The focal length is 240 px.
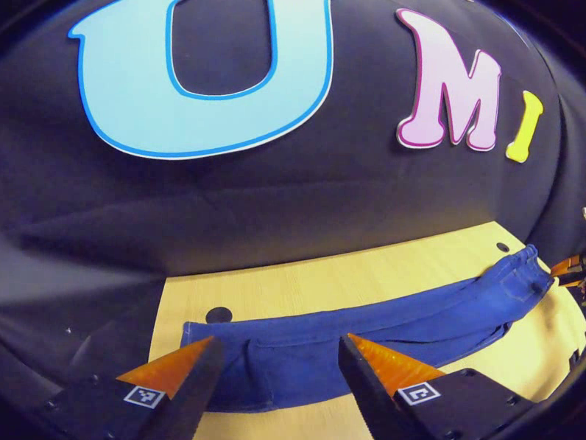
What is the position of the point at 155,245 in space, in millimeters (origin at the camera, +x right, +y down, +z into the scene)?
(-217, 44, 326)

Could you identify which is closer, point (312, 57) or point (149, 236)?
point (312, 57)

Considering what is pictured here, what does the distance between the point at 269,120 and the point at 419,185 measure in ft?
0.94

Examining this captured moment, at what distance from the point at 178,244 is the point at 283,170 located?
0.689 feet

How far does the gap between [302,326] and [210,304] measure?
0.588ft

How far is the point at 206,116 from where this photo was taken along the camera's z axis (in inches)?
8.00

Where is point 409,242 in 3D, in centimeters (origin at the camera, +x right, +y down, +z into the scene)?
(29.2, 5.8, 53.4)

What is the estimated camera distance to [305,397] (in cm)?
24.1

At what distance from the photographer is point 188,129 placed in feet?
0.67

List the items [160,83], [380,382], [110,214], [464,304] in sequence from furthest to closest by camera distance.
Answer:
[464,304], [110,214], [160,83], [380,382]

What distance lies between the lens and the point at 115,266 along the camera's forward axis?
1.046 ft

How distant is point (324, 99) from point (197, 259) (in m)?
0.35

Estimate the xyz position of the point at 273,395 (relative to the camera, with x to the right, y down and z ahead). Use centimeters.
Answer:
(-2.3, 27.9, 24.4)

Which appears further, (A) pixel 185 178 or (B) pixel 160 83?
(A) pixel 185 178

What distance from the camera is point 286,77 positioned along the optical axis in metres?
0.20

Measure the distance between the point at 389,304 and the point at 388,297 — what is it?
0.077 feet

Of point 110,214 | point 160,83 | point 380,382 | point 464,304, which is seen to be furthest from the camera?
point 464,304

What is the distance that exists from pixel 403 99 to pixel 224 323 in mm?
475

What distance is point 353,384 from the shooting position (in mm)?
95

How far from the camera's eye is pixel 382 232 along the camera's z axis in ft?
1.49

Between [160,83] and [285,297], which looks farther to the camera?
[285,297]

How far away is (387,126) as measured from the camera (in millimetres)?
271

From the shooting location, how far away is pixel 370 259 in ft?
1.61
